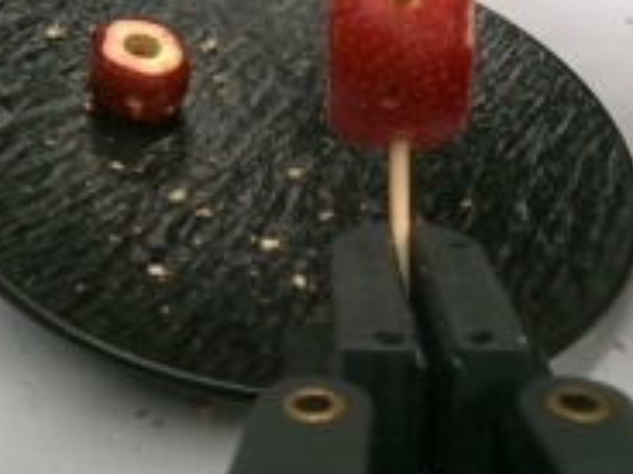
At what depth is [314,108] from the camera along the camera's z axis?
0.25 m

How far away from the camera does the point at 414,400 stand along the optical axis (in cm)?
7.9

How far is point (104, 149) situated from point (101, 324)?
7.2 cm

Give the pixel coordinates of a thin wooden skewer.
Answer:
(400, 183)

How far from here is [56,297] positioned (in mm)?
162

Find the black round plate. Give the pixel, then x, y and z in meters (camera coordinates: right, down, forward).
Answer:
(108, 245), at (-0.051, 0.002, 0.185)

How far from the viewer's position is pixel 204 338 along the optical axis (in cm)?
16.5

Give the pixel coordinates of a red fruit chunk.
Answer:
(400, 36)

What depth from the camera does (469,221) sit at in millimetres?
217

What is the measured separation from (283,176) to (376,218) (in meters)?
0.03

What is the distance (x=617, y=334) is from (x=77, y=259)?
0.484ft

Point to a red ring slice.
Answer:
(142, 70)

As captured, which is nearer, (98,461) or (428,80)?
(428,80)

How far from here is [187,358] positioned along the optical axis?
0.16m

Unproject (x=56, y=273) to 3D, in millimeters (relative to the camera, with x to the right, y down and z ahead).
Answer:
(-59, 8, 170)

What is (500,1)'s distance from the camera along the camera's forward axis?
1.136ft

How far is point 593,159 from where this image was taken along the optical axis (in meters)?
0.23

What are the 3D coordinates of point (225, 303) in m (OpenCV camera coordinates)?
(-0.022, 0.016, 0.179)

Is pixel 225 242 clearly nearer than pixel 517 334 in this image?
No

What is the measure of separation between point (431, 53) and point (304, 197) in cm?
12.5

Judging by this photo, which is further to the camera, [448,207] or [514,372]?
[448,207]
